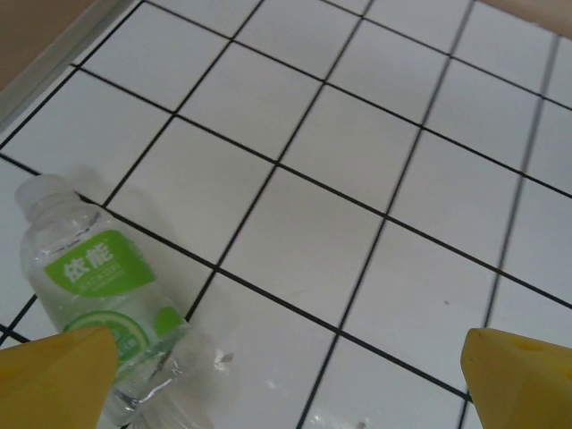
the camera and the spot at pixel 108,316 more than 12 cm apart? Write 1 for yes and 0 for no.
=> 1
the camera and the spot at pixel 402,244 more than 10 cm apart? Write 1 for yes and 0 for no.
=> 1
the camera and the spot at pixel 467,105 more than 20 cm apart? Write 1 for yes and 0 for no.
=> 1
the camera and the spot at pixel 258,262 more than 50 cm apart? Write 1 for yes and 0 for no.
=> 0
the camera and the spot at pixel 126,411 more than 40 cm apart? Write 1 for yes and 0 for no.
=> 0
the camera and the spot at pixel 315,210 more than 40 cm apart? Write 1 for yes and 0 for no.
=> 0
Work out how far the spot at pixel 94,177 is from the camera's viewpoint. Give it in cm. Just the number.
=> 27.6
